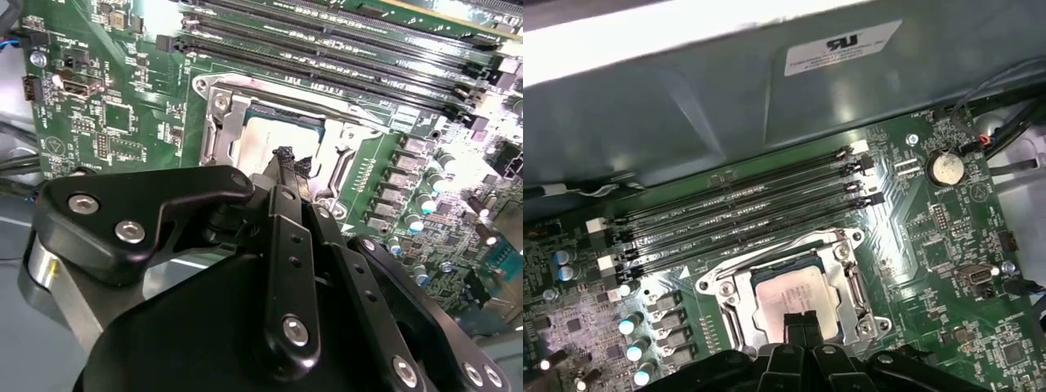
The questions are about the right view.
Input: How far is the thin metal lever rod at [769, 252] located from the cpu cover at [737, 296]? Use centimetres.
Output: around 3.1 centimetres
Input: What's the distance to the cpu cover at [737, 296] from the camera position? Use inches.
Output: around 7.3 inches
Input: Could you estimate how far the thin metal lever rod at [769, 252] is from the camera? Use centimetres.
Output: around 18.8 centimetres
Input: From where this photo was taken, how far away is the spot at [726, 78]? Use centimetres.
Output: around 8.2 centimetres
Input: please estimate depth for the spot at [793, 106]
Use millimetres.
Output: around 124 millimetres
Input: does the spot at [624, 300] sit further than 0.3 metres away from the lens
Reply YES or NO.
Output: NO
